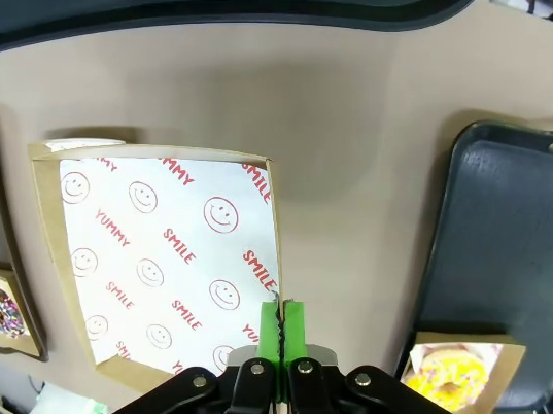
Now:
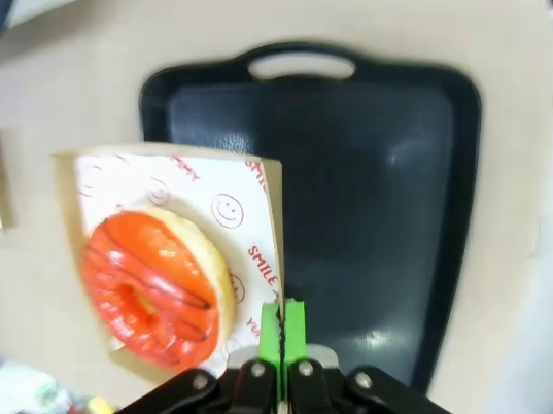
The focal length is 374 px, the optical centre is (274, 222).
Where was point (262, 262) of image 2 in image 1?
moved
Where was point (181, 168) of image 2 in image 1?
moved
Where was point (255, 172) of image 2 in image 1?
moved
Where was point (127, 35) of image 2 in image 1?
[414, 58]
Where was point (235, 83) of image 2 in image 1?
[526, 149]
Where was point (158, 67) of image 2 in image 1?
[448, 108]
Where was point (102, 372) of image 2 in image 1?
hidden
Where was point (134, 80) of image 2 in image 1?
[415, 114]
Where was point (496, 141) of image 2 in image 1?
out of view
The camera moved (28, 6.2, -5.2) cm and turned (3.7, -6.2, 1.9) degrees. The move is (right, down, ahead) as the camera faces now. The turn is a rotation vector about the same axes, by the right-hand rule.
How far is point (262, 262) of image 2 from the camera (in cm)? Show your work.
Same point in image 1: it moved, so can't triangulate
Estimated depth ≈ 15.3 cm
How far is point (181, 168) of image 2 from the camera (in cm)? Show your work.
Same point in image 1: it moved, so can't triangulate
Estimated depth ≈ 15.0 cm
